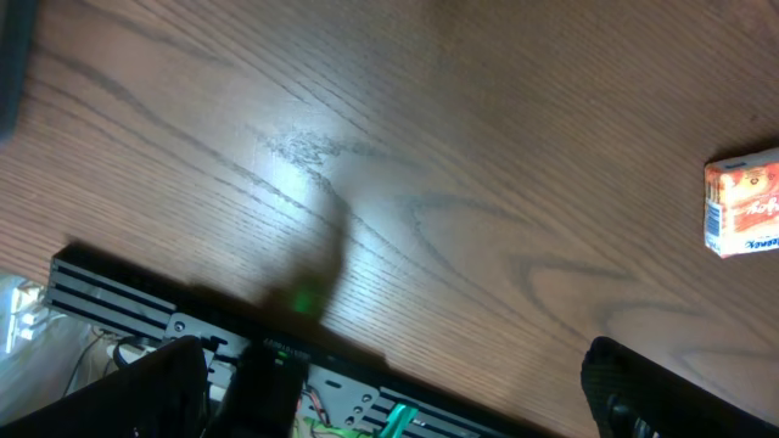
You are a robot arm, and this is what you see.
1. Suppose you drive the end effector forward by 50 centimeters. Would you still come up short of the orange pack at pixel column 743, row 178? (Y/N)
N
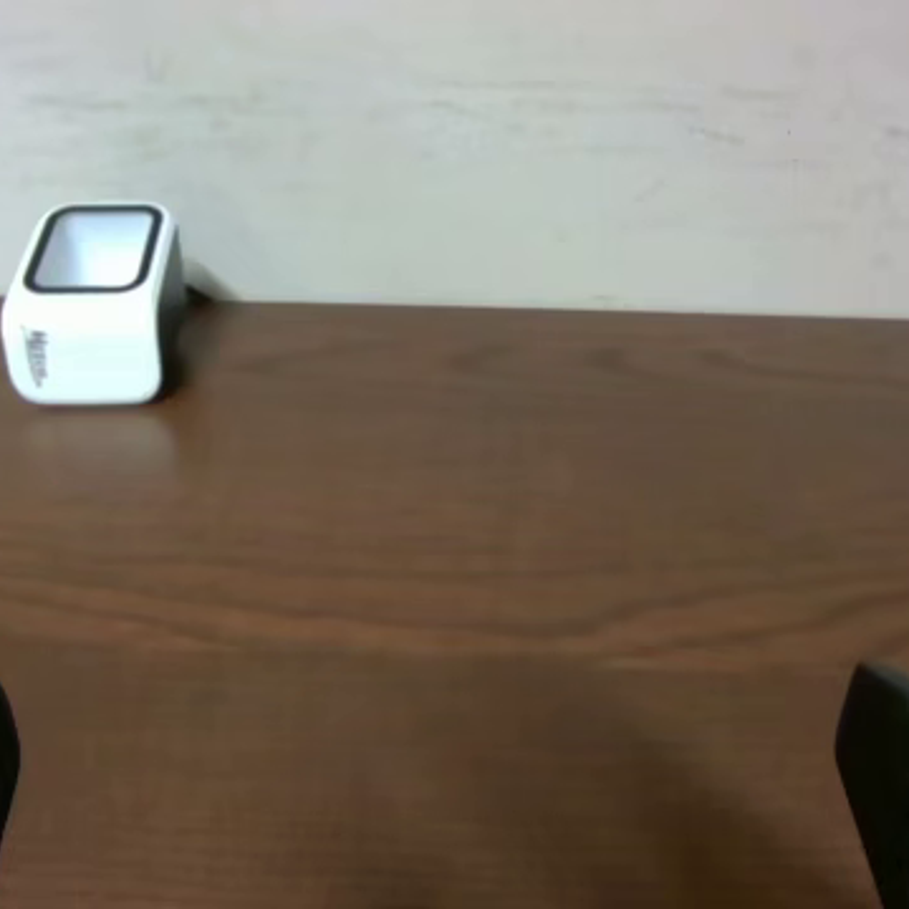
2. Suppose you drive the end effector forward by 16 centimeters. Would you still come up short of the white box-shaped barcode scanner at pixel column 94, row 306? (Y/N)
Y
